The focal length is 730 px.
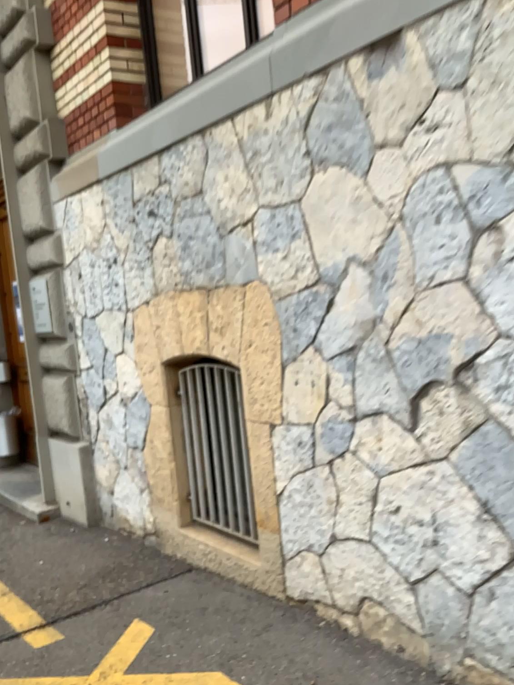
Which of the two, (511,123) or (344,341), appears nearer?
(511,123)

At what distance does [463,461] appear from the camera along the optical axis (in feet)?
8.01

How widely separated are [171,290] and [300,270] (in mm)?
1234

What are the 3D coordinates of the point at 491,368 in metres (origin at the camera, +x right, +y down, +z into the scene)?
(0.74, 0.08, 2.30)

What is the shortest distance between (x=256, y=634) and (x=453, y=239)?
6.20 ft

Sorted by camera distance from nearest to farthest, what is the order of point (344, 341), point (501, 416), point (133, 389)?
point (501, 416), point (344, 341), point (133, 389)

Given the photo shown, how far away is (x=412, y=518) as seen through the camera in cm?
268

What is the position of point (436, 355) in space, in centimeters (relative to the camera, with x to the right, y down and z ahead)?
(61, 4, 249)

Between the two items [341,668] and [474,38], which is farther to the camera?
[341,668]

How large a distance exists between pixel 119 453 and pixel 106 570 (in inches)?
33.0

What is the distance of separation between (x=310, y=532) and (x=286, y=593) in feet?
1.32

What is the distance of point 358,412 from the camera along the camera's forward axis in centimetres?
286

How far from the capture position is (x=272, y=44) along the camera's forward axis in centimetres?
307

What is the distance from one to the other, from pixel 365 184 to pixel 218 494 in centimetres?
210

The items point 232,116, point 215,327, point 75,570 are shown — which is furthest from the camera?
point 75,570

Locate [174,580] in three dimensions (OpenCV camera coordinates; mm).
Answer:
(-454, 1304, 4011)

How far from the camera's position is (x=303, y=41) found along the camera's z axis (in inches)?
113

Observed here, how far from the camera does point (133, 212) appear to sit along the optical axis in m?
4.36

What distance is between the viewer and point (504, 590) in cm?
236

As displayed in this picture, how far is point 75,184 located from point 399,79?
9.57ft

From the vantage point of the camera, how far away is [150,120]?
3936mm

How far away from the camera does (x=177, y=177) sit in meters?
3.86

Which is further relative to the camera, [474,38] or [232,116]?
[232,116]
